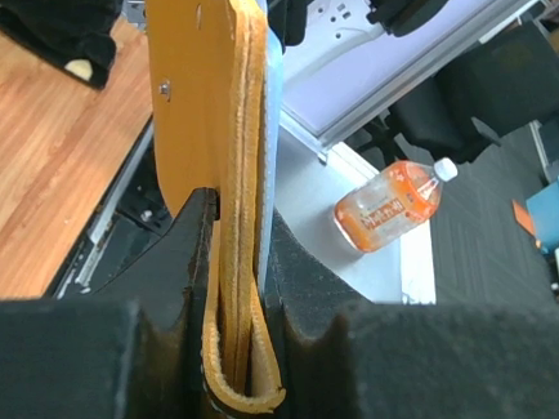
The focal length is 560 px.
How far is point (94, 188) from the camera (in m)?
0.645
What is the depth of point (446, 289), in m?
2.596
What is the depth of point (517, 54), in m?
2.577
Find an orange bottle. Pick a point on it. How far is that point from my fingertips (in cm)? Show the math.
Where the fingertips would meet: at (239, 200), depth ≈ 14.9 cm
Orange bottle: at (387, 203), depth ≈ 83.6 cm
Ahead = object depth - fingertip depth = 83.6 - 14.9 = 68.7 cm
Right of the fingertips ≈ 21.9 cm
Down from the fingertips ≈ 9.0 cm
Total distance = √(ahead² + right² + down²) = √(68.7² + 21.9² + 9.0²) = 72.7 cm
